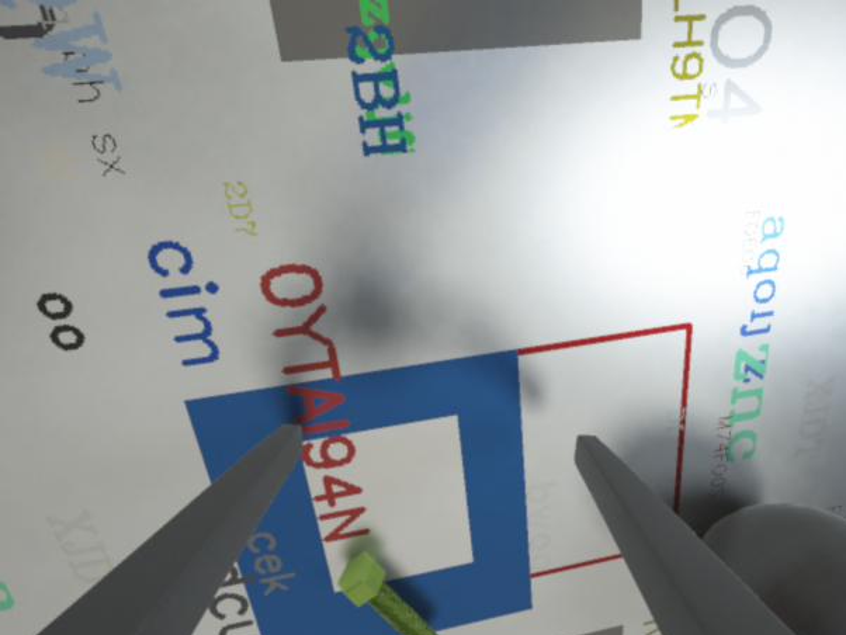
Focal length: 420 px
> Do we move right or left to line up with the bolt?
Left
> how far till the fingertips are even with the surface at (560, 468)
About 18 mm
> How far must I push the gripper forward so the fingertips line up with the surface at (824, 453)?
About 35 mm
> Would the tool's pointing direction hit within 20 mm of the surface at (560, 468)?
No
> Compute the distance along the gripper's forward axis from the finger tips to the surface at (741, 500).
About 30 mm
